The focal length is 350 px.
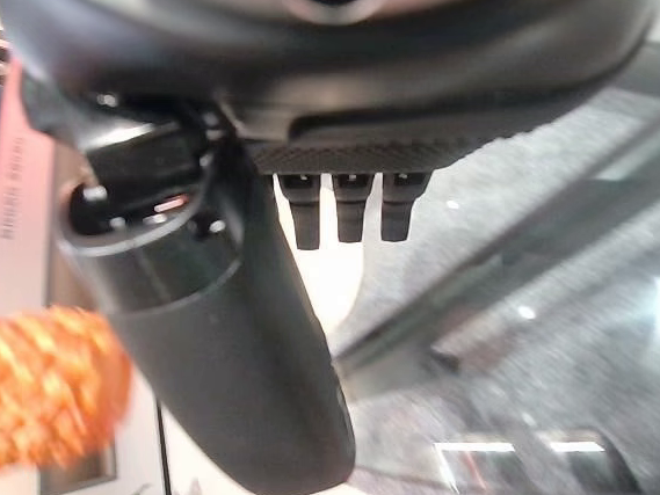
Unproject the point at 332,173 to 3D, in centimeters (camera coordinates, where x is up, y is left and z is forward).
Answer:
(1.7, 0.0, 8.1)

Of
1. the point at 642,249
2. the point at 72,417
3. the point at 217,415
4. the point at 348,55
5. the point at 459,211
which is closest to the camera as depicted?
the point at 348,55

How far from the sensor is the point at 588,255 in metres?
0.241

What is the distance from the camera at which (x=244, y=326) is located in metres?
0.064

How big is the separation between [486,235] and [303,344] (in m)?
0.253

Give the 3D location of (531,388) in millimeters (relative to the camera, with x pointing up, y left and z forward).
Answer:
(-105, -149, 258)

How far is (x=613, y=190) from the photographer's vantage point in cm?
23.5

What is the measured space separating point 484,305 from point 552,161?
117mm

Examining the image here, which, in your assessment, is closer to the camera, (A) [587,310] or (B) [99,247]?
(B) [99,247]

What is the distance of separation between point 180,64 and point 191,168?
0.046 feet

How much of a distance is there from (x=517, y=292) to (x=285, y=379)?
0.814 feet

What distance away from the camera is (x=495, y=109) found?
5.5cm

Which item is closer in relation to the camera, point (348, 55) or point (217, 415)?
point (348, 55)

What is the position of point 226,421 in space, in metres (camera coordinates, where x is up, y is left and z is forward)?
(-0.038, 0.023, 0.072)

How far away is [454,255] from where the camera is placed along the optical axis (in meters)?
0.308

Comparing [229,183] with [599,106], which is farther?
[599,106]

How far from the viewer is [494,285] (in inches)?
11.14

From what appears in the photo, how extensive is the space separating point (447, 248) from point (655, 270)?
0.445ft

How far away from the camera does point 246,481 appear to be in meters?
0.086

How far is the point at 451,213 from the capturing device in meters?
0.314

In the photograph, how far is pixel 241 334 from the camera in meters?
0.064

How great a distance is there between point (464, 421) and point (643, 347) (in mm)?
139

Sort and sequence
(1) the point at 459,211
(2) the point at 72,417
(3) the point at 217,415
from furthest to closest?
(1) the point at 459,211
(2) the point at 72,417
(3) the point at 217,415
